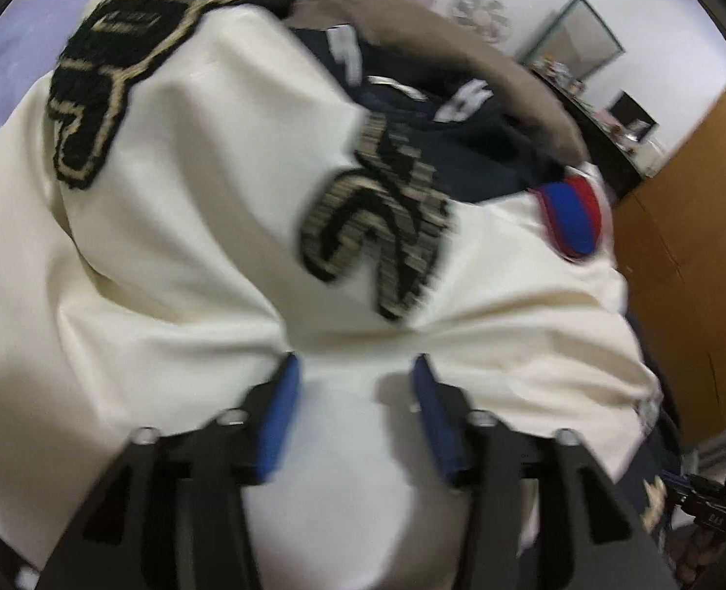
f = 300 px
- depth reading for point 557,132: 0.339 m
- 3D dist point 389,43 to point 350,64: 0.100 m
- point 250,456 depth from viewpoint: 0.063 m
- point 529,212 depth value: 0.222 m
